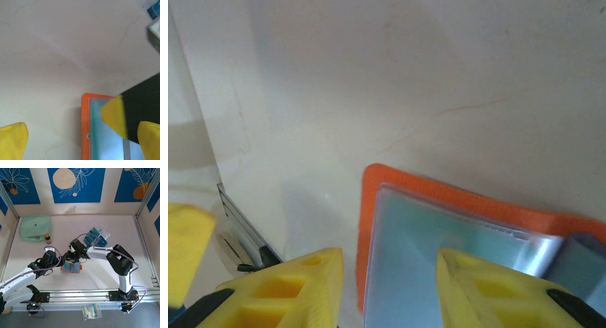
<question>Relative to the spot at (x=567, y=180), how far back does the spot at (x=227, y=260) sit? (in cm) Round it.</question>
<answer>42 cm.</answer>
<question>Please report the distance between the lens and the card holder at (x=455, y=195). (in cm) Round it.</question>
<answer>11 cm.</answer>
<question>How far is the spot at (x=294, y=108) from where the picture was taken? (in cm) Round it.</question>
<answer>20 cm.</answer>
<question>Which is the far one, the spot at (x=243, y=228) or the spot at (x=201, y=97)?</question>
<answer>The spot at (x=243, y=228).</answer>
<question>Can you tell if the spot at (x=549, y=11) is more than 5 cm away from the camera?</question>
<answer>Yes.</answer>
